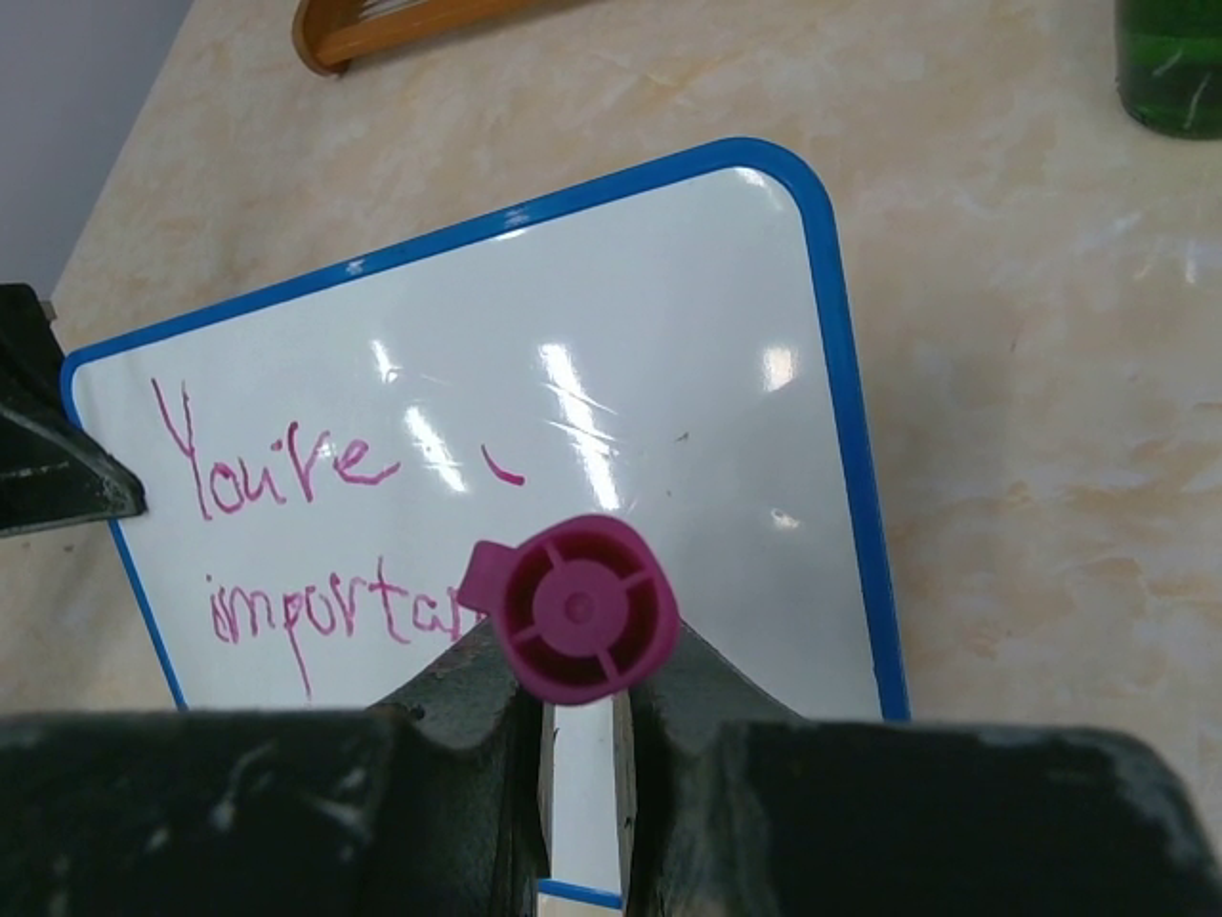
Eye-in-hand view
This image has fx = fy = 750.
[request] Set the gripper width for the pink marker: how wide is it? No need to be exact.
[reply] 17 mm
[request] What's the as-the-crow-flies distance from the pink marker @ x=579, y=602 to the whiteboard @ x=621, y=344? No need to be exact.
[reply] 116 mm
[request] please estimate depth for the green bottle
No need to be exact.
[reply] 226 mm
